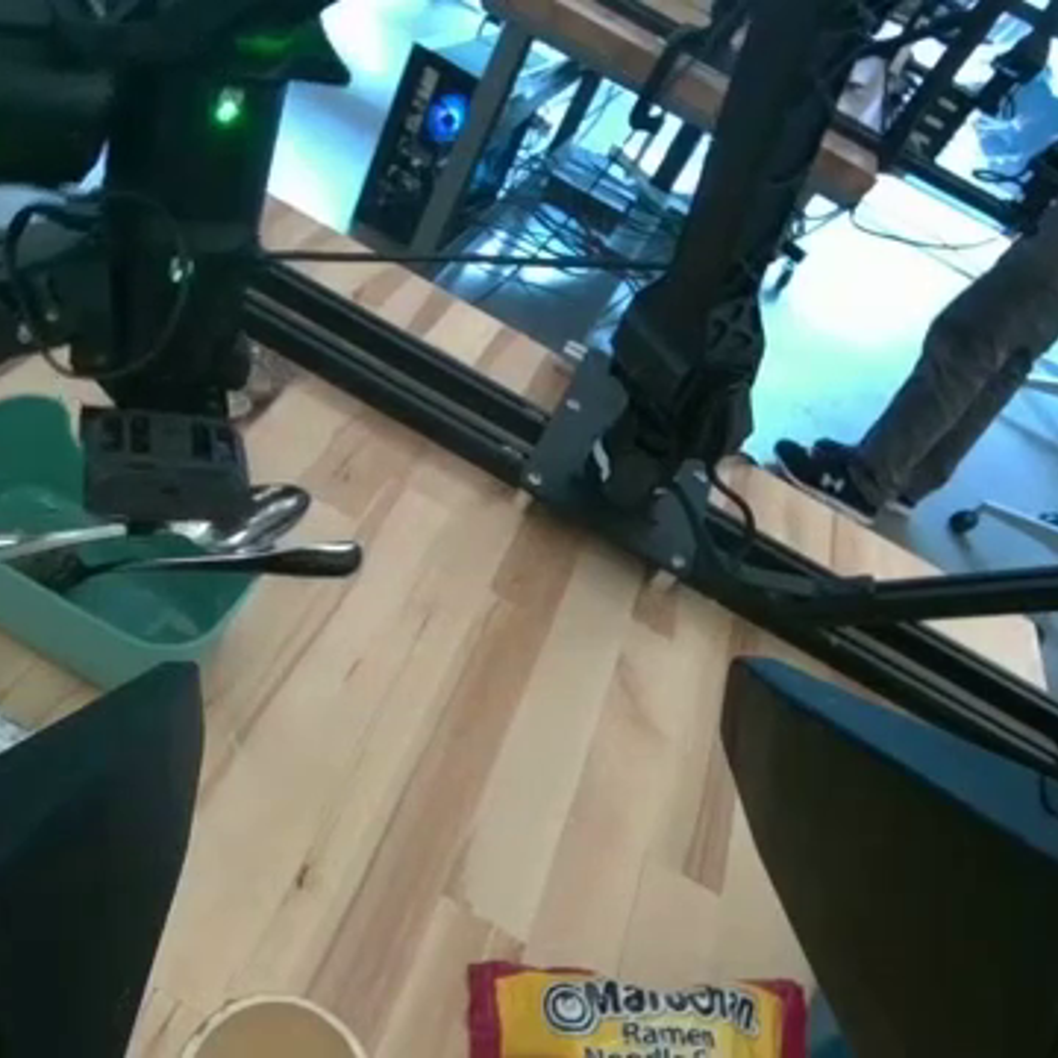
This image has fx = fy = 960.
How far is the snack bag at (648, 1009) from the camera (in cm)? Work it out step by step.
Real span ≈ 14.4 cm
Edge pixels: (471, 1009), (806, 1009)
Apparent span = 806 - 471 = 335 px
Distance = focal length · real span / apparent span = 960 · 14.4 / 335 = 41.3 cm
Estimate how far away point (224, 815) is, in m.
0.418
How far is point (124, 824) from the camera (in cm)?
8.1
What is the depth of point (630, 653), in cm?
57.7
